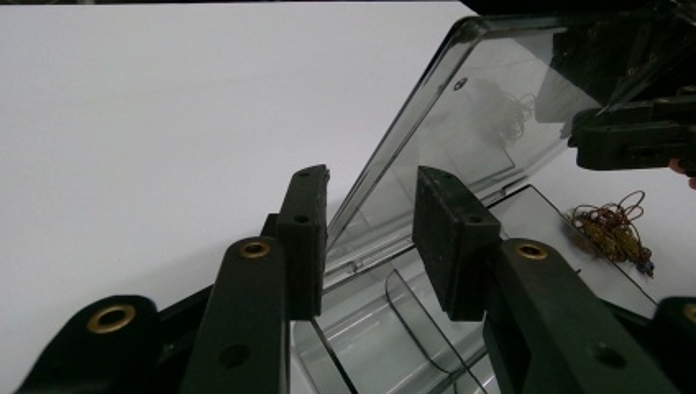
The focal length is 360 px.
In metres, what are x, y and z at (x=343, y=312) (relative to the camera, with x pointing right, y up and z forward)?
(-0.002, -0.064, 0.197)

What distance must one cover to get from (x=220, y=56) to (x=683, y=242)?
454 millimetres

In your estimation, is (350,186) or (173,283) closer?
(173,283)

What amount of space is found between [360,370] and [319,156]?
0.498 feet

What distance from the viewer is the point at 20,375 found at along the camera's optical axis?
0.146 m

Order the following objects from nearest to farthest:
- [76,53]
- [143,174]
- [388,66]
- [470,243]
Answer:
[470,243] → [143,174] → [76,53] → [388,66]

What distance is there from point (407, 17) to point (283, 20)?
0.623 feet

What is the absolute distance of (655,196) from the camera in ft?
1.188

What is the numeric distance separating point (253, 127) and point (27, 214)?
0.473 feet

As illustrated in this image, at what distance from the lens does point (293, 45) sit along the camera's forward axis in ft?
1.189

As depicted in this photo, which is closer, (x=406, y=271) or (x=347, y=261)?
(x=347, y=261)

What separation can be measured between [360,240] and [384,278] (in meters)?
0.057

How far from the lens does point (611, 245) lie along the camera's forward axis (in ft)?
0.915

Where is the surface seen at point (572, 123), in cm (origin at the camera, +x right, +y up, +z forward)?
(12.2, 4.0, 19.2)

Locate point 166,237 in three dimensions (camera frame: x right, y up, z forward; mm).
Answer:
(-102, -22, 199)

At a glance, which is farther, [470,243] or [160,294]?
[160,294]

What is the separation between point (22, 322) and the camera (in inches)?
6.19

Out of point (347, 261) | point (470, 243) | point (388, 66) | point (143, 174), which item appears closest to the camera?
point (470, 243)

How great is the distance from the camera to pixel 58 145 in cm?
21.7

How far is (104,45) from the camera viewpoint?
28.6 cm

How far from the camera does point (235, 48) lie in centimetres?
33.1

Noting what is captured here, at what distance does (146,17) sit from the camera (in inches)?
12.82
